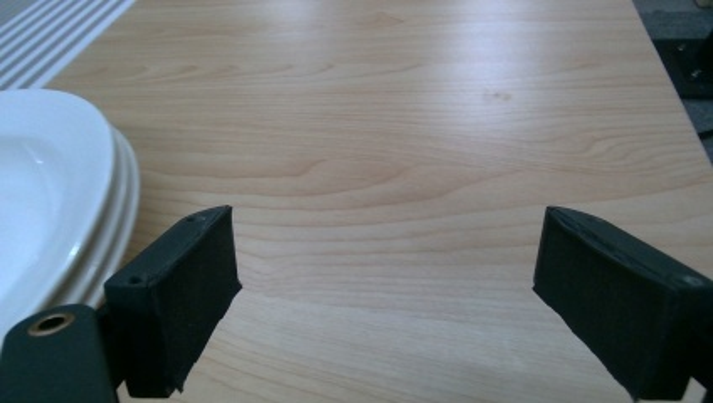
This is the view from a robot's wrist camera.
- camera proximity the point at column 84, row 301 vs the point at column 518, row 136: point at column 84, row 301
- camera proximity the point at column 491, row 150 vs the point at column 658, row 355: point at column 658, row 355
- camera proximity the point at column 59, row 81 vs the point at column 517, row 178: point at column 517, row 178
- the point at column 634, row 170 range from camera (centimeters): 18
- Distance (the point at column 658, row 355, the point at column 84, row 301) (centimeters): 17
